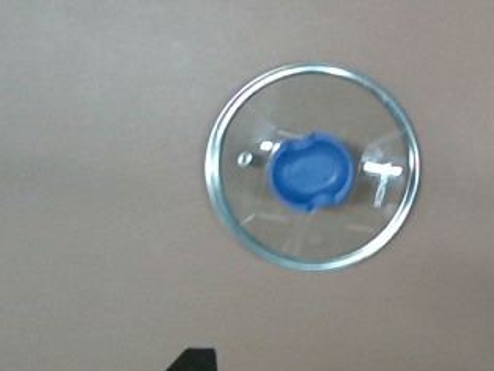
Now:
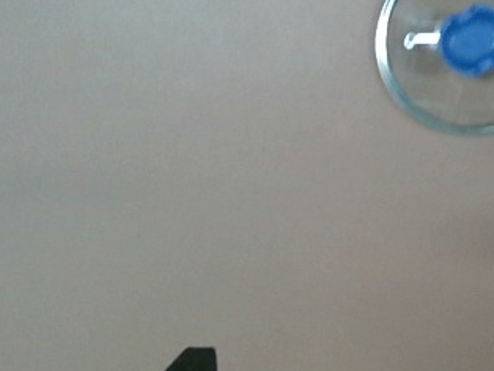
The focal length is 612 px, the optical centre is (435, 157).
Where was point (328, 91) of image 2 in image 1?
[144, 204]
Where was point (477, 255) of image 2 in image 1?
out of view
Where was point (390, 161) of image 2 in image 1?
[210, 290]
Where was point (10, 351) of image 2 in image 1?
out of view
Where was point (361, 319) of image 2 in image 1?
out of view
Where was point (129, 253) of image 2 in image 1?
out of view
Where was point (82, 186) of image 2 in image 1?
out of view
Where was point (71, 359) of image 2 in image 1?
out of view
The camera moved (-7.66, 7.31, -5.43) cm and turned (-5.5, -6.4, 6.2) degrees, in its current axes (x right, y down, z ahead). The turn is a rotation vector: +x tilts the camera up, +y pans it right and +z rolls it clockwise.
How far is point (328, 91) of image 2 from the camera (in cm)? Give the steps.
In image 1: (144, 204)
Lens distortion: small
Corrected for the turn = (144, 204) rotated by (5.5, 6.4, -6.2) degrees = (228, 170)
Disparity in x = 228 - 328 = -100 px
Pixels from centre = 228 - 435 = -207 px
Depth = (focal length * move right - pixels from centre * move ahead) / disparity = (612 * (-7.66) - (-207) * (-5.43)) / (-100) = (-4687.92 - 1124.01) / (-100) = -5811.93 / (-100) = 58.1 cm
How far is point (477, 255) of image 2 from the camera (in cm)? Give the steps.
In image 1: out of view, so can't triangulate
Depth by eye: about 60.0 cm
